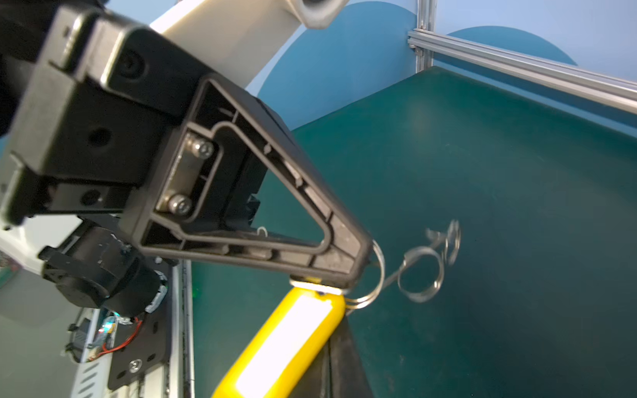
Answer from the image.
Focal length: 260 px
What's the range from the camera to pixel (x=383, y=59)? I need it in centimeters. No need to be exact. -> 67
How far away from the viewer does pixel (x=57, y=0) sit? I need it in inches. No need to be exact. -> 4
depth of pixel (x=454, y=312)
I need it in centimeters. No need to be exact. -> 30
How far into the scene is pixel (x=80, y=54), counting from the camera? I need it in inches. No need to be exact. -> 3
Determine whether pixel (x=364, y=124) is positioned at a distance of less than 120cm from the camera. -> yes
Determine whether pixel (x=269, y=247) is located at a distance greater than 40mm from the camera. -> yes
